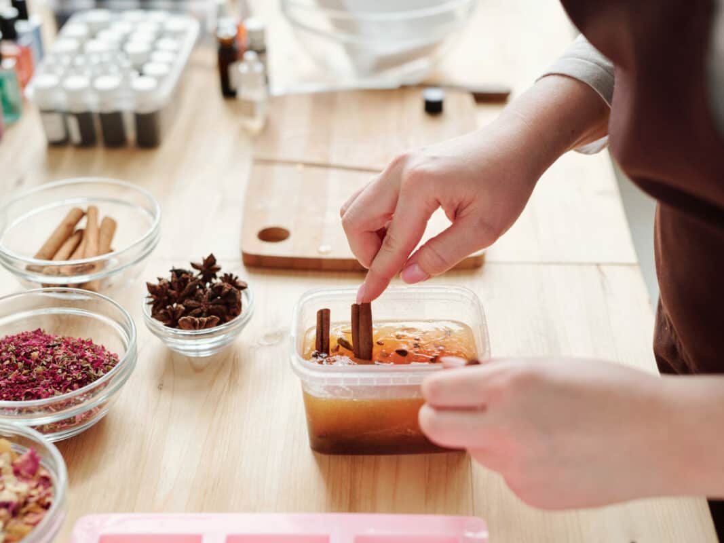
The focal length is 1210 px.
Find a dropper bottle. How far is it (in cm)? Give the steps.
Pixel: (252, 93)
Endpoints: (250, 51), (255, 133)
Apparent span = sqrt((255 - 250)^2 + (133 - 51)^2) = 82 px
True span: about 7.6 cm
Depth = focal length * true span / apparent span = 1210 * 7.6 / 82 = 112.1 cm
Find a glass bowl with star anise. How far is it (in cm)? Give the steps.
Pixel: (198, 307)
Endpoints: (143, 316), (253, 301)
Apparent span = sqrt((253 - 143)^2 + (316 - 301)^2) = 111 px
True span: about 7.7 cm
Depth = focal length * true span / apparent span = 1210 * 7.7 / 111 = 83.9 cm
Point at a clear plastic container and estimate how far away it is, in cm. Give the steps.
Pixel: (373, 378)
Endpoints: (312, 447), (448, 286)
Apparent span = sqrt((448 - 312)^2 + (447 - 286)^2) = 211 px
True span: about 13.2 cm
Depth = focal length * true span / apparent span = 1210 * 13.2 / 211 = 75.7 cm
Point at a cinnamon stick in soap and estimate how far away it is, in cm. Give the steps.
Pixel: (366, 332)
Endpoints: (366, 303), (366, 359)
Apparent span = 359 - 303 = 56 px
True span: about 3.6 cm
Depth = focal length * true span / apparent span = 1210 * 3.6 / 56 = 77.8 cm
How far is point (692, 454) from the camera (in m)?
0.626
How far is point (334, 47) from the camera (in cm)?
116.3
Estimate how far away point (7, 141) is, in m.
1.090
